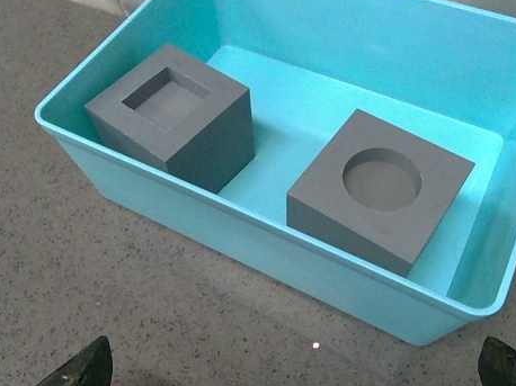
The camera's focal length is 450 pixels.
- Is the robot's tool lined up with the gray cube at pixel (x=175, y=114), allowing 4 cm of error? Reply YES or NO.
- NO
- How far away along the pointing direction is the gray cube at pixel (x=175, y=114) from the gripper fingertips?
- Around 27.7 cm
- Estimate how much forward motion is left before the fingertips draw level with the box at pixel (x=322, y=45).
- Around 38.6 cm
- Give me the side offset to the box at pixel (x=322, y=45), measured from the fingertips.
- 6.0 cm to the right
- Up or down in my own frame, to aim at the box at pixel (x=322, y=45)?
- Up
